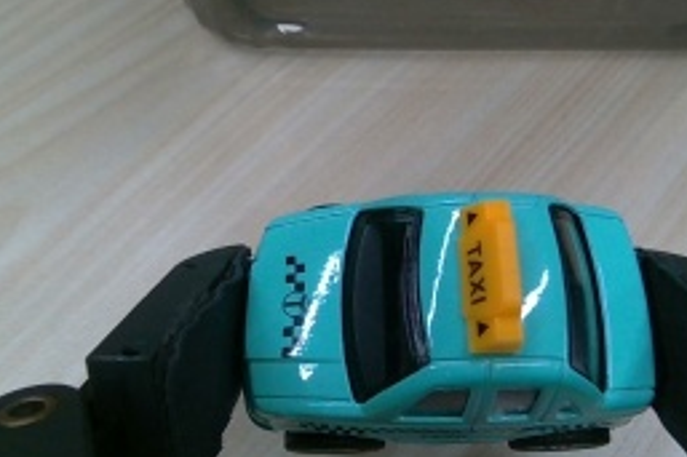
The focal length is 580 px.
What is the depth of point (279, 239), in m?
0.090
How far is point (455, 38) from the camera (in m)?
0.193
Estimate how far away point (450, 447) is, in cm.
13.9
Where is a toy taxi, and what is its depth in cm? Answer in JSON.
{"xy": [447, 322], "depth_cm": 7.7}
